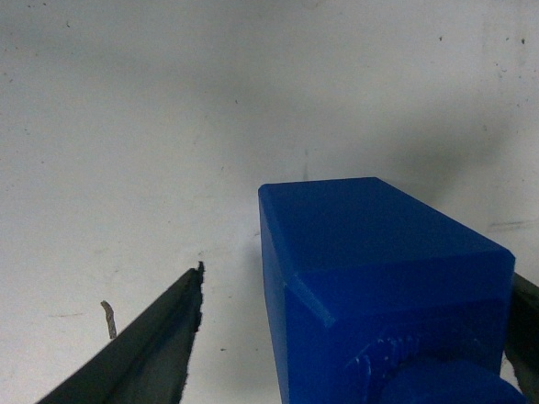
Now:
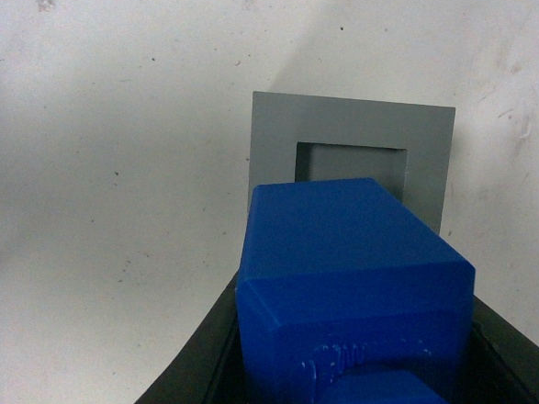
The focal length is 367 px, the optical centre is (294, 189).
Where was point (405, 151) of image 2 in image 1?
out of view
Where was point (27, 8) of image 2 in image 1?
out of view
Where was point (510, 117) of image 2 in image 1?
out of view
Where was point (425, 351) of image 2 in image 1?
on the gripper
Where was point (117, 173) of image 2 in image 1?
out of view
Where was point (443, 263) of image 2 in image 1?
on the gripper
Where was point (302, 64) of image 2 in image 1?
out of view
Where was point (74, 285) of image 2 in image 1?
out of view
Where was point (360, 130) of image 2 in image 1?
out of view
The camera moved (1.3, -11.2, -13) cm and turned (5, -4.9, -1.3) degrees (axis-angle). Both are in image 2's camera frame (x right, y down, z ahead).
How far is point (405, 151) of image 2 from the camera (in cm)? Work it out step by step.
Same point in image 1: out of view, so can't triangulate
Depth ≈ 16.5 cm
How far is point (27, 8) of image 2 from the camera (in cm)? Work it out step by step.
Same point in image 1: out of view, so can't triangulate
Depth ≈ 20.9 cm
